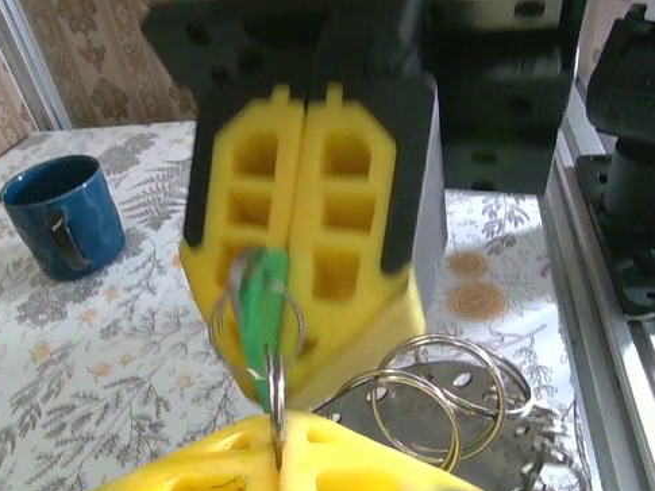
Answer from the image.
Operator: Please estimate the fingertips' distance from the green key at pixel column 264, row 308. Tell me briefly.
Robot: The fingertips are 1.0 inches from the green key at pixel column 264, row 308.
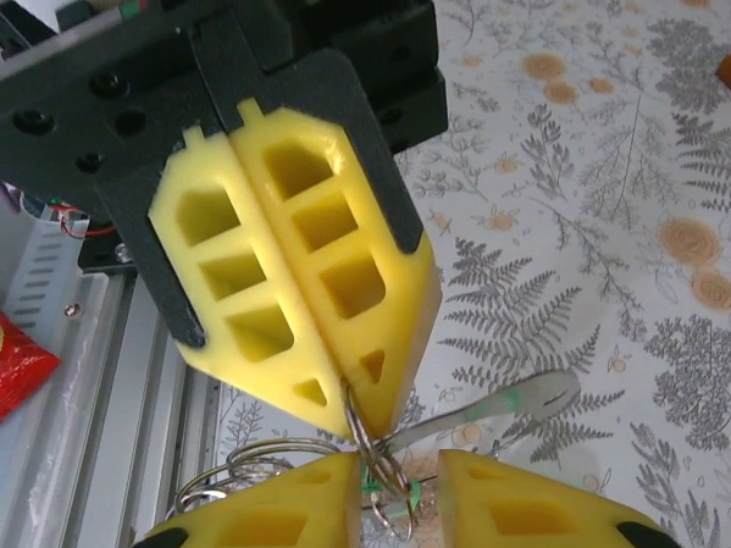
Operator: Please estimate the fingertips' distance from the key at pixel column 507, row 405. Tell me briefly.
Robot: The fingertips are 7.5 inches from the key at pixel column 507, row 405.
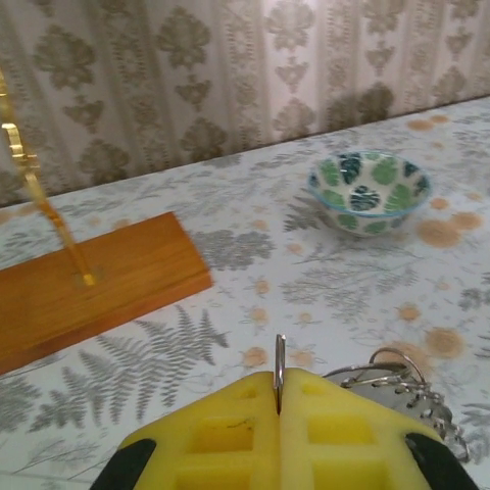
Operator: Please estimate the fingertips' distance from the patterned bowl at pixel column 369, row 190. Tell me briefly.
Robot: The fingertips are 15.6 inches from the patterned bowl at pixel column 369, row 190.
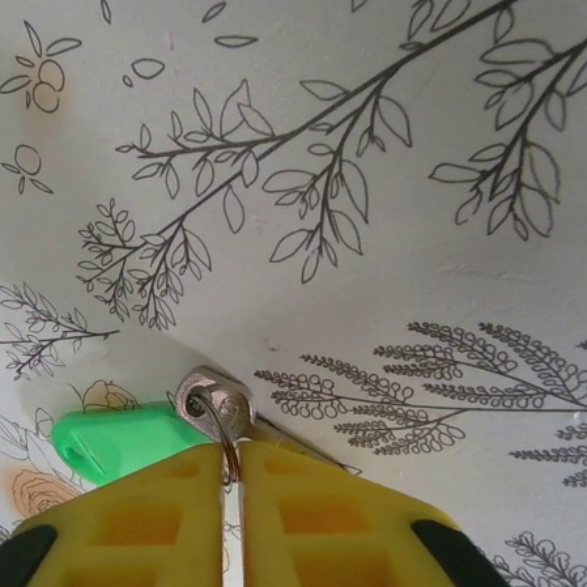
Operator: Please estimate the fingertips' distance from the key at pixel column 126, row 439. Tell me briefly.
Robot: The fingertips are 1.1 inches from the key at pixel column 126, row 439.
